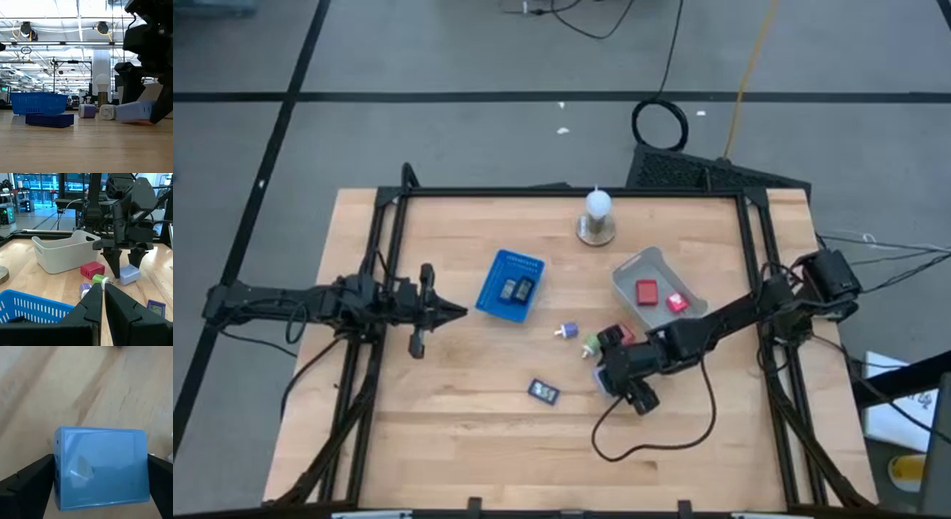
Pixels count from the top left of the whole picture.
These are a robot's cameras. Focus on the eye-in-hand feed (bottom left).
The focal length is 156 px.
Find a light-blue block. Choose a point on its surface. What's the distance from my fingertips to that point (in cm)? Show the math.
Where the fingertips would meet: at (97, 459), depth ≈ 10.9 cm
Light-blue block: at (98, 465), depth ≈ 8.2 cm
Forward = object depth − fingertip depth = 8.2 − 10.9 = -2.7 cm
Right of the fingertips ≈ -0.2 cm
Down from the fingertips ≈ -0.1 cm
Distance = √(forward² + right² + down²) = √((-2.7)² + (-0.2)² + (-0.1)²) = 2.7 cm
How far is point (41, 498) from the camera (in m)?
0.08
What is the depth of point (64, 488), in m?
0.08
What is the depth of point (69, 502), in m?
0.08
